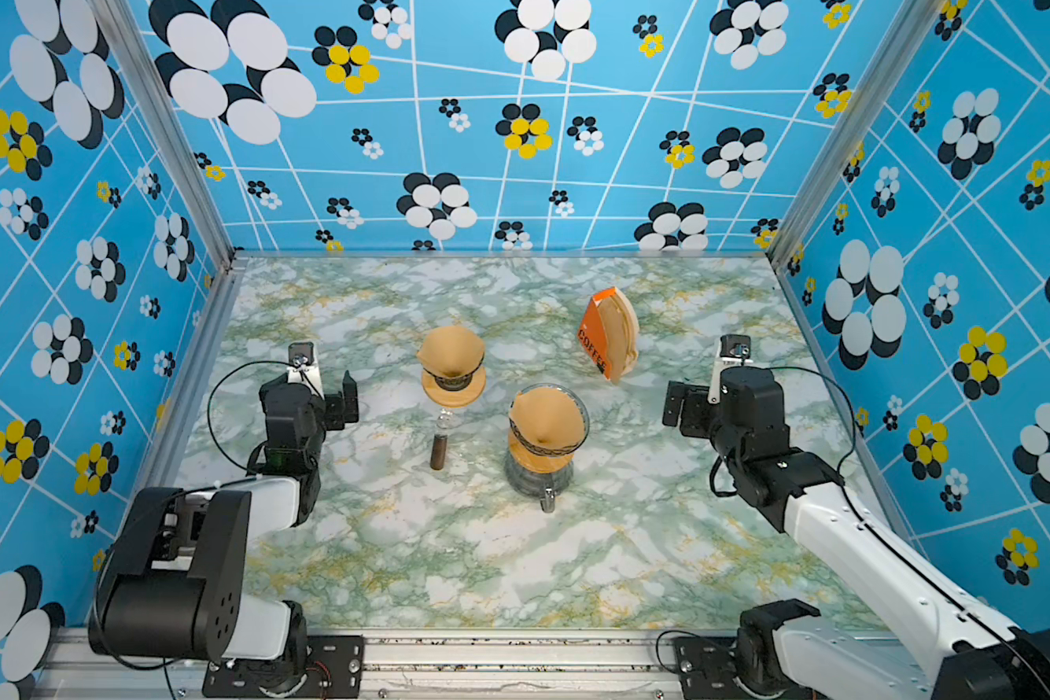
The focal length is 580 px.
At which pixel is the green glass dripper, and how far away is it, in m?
(447, 383), 0.898 m
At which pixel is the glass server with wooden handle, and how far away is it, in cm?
(439, 445), 88.0 cm
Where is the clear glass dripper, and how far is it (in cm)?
(550, 419), 81.8 cm
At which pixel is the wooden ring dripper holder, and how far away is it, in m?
(465, 397), 0.880 m
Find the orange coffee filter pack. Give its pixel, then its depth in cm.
(608, 331), 99.9 cm
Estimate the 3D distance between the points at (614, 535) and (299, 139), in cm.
86.1
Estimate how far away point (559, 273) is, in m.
1.202
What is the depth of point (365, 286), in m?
1.174
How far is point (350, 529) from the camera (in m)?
0.872
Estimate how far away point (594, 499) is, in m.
0.899
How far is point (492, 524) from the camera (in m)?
0.878
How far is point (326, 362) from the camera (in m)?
1.067
